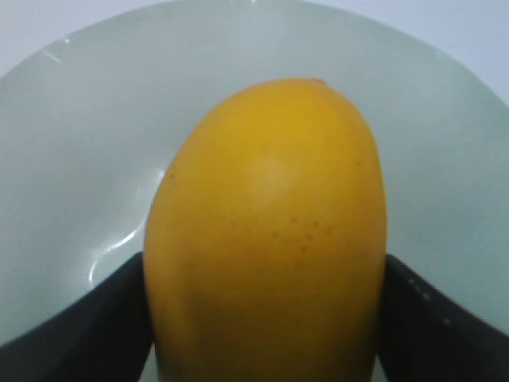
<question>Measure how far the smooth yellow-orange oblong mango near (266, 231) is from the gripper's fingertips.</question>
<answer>The Euclidean distance from the gripper fingertips to the smooth yellow-orange oblong mango near (266, 231) is 0.046 m.</answer>
